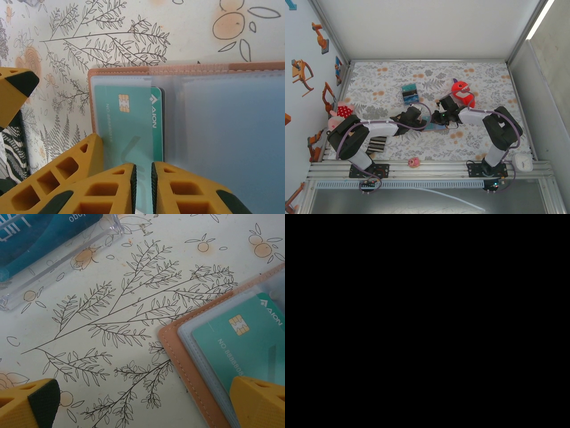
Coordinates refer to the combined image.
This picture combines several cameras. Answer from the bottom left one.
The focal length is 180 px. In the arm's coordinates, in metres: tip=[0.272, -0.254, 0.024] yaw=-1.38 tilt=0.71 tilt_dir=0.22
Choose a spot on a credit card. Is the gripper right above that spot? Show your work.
Credit card: pixel (254, 343)
Going straight down, the gripper lands at: (144, 383)
Error right in the picture ≈ 0.065 m
Error up in the picture ≈ 0.023 m
Picture right, in the arm's axes = (cos(yaw), sin(yaw)) = (cos(-1.38), sin(-1.38)) = (0.190, -0.982)
Picture up, in the arm's axes = (-sin(yaw), cos(yaw)) = (0.982, 0.190)
Move = error right × picture right + error up × picture up = 0.065 × (0.190, -0.982) + 0.023 × (0.982, 0.190) = (0.035, -0.059) m
Goal = tip + move = (0.272, -0.254) + (0.035, -0.059) = (0.307, -0.313) m
Distance to move = √(0.035² + (-0.059)²) = 0.069 m
Lined up (within 0.02 m)? 0.069 ≥ 0.02, so no
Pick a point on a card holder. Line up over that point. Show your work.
Card holder: pixel (178, 361)
Going straight down, the gripper lands at: (144, 383)
Error right in the picture ≈ 0.021 m
Error up in the picture ≈ 0.013 m
Picture right, in the arm's axes = (cos(yaw), sin(yaw)) = (cos(-1.38), sin(-1.38)) = (0.190, -0.982)
Picture up, in the arm's axes = (-sin(yaw), cos(yaw)) = (0.982, 0.190)
Move = error right × picture right + error up × picture up = 0.021 × (0.190, -0.982) + 0.013 × (0.982, 0.190) = (0.017, -0.018) m
Goal = tip + move = (0.272, -0.254) + (0.017, -0.018) = (0.289, -0.272) m
Distance to move = √(0.017² + (-0.018)²) = 0.025 m
Lined up before the move (within 0.02 m)? 0.025 ≥ 0.02, so no
